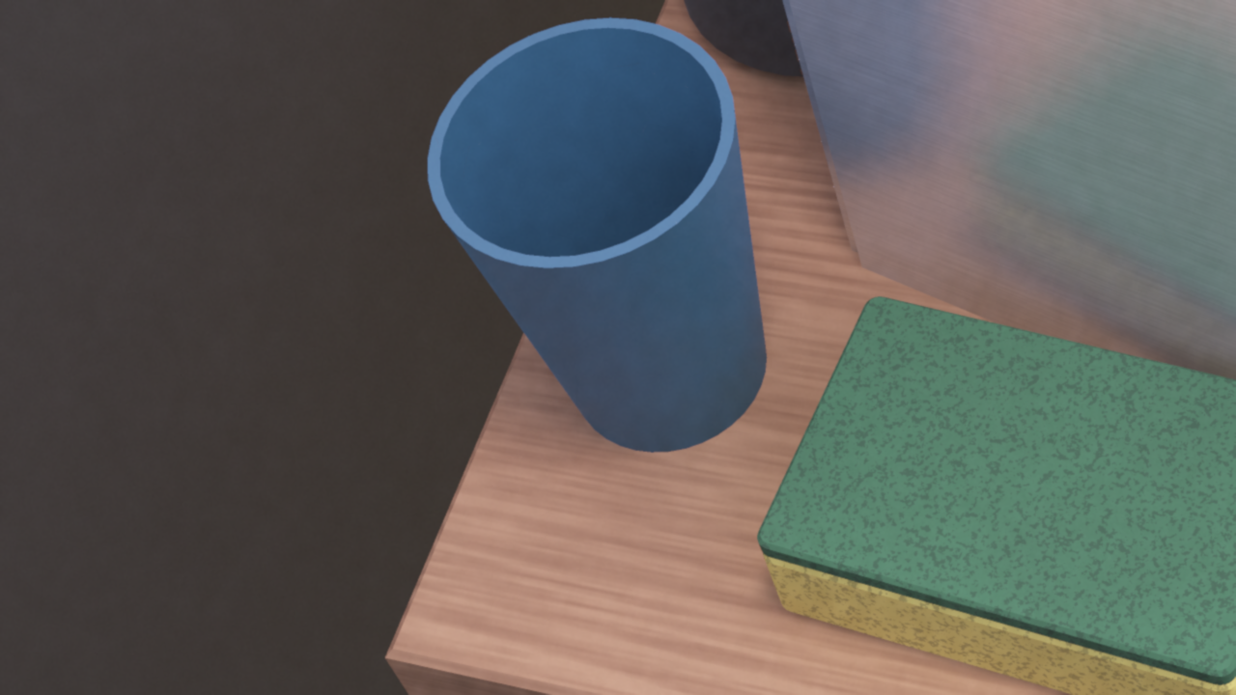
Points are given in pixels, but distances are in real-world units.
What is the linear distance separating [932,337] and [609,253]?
3.54 inches

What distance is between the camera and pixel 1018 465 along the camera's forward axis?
0.607 metres

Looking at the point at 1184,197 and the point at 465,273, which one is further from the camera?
the point at 465,273

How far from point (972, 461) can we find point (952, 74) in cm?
8.9

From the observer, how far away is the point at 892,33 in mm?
591

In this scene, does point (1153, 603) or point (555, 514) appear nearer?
point (1153, 603)

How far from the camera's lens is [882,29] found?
59.3 centimetres

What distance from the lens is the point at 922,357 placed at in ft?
2.065

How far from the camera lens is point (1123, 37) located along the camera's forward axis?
1.772 feet

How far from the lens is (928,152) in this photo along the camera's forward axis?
62.3cm

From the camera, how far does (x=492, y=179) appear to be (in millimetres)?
642

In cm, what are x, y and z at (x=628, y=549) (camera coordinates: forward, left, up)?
(65.8, -0.3, -5.0)

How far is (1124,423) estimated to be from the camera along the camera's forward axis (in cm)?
60.6

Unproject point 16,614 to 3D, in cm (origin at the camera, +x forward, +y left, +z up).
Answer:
(89.7, 20.3, -9.0)

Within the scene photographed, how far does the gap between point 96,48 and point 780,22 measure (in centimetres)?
28.5

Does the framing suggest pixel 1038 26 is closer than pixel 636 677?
Yes

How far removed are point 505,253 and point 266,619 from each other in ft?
1.619
